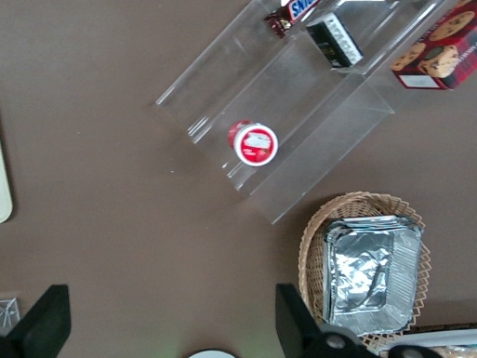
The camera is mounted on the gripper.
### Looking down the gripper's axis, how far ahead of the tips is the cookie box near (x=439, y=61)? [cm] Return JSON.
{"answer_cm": 26.1}

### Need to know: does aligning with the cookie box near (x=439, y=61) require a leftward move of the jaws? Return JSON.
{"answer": false}

